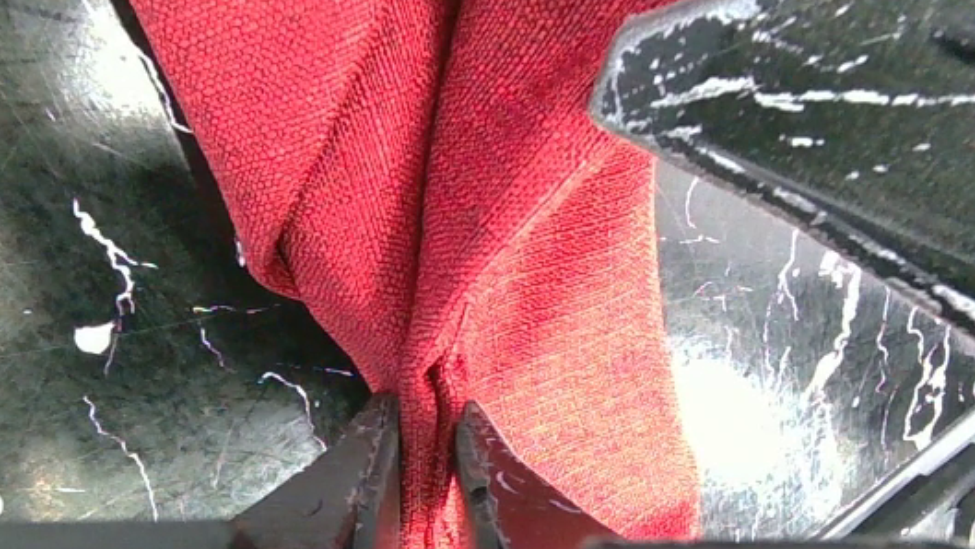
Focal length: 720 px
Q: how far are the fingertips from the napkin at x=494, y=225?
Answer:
5.0 cm
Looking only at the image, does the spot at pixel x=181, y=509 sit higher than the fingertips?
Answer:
no
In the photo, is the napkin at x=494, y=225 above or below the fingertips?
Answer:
above
